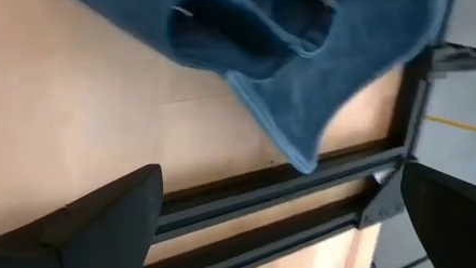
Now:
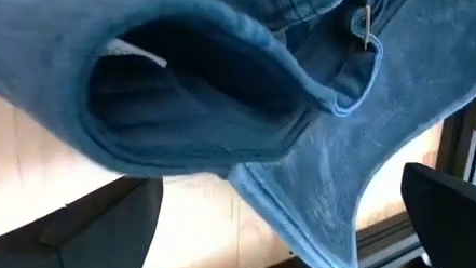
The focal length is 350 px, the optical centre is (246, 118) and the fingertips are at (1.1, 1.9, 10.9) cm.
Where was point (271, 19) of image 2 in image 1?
out of view
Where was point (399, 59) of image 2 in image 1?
[357, 21]
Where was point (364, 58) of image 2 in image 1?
[326, 17]
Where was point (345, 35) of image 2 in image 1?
[315, 0]
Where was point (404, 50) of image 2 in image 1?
[360, 13]
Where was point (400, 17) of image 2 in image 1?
out of view
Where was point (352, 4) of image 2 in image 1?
out of view
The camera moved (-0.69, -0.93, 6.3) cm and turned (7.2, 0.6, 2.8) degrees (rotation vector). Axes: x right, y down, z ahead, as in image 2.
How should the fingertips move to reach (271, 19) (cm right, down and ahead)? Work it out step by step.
Match in image 1: out of view, so can't triangulate
Depth by eye ≈ 12.0 cm
Right of the camera = (x − centre x) × depth ÷ focal length = (271 − 246) × 12.0 ÷ 350 = 0.9 cm
Down from the camera = (y − centre y) × depth ÷ focal length = (19 − 118) × 12.0 ÷ 350 = -3.4 cm
From the fingertips = (right, down, depth) − fingertips = (0.9, -3.4, 12.0) − (1.1, 1.9, 10.9) = (-0.2, -5.3, 1.1) cm
Between the fingers? no
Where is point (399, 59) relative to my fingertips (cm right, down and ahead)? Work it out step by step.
Match in image 1: (357, 21)
Lens distortion: small
Without the rotation = (357, 21) rotated by (-7.2, -0.6, -2.8) degrees = (346, 62)
Shift in x = 346 − 399 = -53 px
Pixels from centre = 346 − 246 = 100 px
Depth = (focal length × move right − pixels from centre × move ahead) ÷ shift = (350 × (-0.69) − 100 × 6.3) ÷ (-53) = (-241.5 − 630) ÷ (-53) = -871.5 ÷ (-53) = 16.4 cm
Right of the camera = (x − centre x) × depth ÷ focal length = (399 − 246) × 16.4 ÷ 350 = 7.2 cm
Down from the camera = (y − centre y) × depth ÷ focal length = (59 − 118) × 16.4 ÷ 350 = -2.8 cm
From the fingertips = (right, down, depth) − fingertips = (7.2, -2.8, 16.4) − (1.1, 1.9, 10.9) = (6.1, -4.7, 5.5) cm
Between the fingers? no
